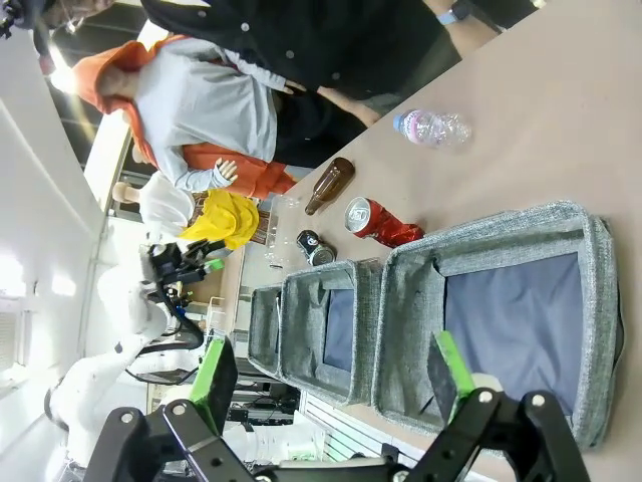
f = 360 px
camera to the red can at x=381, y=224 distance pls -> approx. 0.498 m
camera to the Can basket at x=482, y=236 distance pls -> approx. 0.349 m
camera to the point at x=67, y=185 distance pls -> approx. 3.203 m
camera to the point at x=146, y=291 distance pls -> approx. 0.767 m
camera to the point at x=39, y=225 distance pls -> approx. 2.644 m
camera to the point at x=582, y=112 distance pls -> approx. 0.306 m
